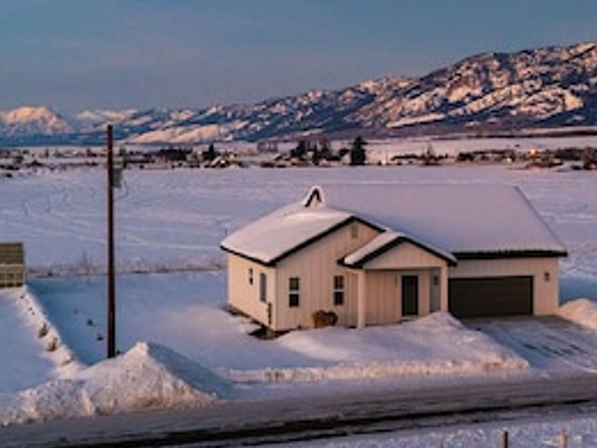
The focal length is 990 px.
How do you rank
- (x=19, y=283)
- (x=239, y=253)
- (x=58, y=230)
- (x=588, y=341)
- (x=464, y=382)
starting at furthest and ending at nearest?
(x=58, y=230), (x=19, y=283), (x=239, y=253), (x=588, y=341), (x=464, y=382)

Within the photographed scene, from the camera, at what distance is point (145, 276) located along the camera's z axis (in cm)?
5032

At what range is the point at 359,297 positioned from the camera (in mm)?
34722

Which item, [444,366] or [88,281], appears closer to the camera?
[444,366]

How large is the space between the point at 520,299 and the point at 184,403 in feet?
54.4

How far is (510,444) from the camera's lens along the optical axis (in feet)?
70.4

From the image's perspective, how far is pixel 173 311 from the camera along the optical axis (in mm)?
39969

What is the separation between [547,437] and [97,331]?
1919cm

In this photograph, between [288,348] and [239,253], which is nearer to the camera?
[288,348]

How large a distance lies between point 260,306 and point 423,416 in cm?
1353

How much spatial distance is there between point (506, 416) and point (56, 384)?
11.5 metres

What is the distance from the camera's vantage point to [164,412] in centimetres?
2542

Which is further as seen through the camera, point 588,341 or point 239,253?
point 239,253

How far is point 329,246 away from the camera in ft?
116

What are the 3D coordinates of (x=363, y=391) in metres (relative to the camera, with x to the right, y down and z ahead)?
(1.81, 4.57, 27.03)

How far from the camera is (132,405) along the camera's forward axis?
25754mm

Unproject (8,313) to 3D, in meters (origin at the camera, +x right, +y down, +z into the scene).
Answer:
(-11.44, 3.54, 41.17)

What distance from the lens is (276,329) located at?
34862mm

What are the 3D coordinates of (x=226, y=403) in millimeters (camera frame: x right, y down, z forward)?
(-1818, 4617, 26066)

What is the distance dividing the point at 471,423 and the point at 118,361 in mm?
9860

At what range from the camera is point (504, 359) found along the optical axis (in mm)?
29430

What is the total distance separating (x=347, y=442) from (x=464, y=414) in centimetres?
381

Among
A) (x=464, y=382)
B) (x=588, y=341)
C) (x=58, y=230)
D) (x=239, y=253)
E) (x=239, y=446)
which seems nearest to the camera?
(x=239, y=446)
